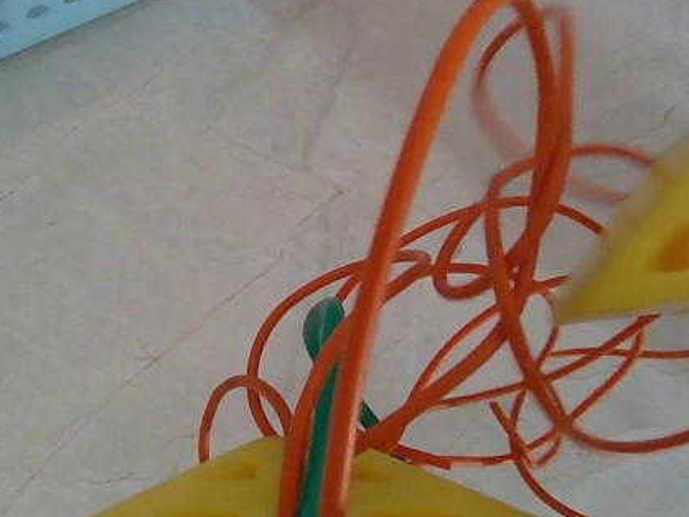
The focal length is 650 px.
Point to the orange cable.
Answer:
(401, 213)

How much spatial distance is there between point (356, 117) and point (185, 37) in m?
0.078

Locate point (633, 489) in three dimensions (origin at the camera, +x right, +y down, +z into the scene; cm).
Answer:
(11.2, 9.0, 26.2)

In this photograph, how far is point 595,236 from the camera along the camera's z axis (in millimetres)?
288

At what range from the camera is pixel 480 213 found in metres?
0.265

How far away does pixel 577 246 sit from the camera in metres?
0.285

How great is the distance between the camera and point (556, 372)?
0.262 meters

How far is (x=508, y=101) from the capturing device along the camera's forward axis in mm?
295

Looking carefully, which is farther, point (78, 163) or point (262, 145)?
point (262, 145)

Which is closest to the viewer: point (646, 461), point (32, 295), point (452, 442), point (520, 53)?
point (32, 295)

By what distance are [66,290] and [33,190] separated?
4.0 cm

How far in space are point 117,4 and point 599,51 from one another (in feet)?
0.739

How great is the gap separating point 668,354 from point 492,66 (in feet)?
0.481

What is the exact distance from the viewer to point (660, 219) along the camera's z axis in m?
0.078

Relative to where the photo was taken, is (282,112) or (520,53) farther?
(520,53)

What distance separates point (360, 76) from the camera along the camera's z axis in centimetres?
27.7

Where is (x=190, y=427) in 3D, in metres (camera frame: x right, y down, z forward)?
(-0.053, 0.058, 0.222)

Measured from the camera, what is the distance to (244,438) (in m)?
0.226
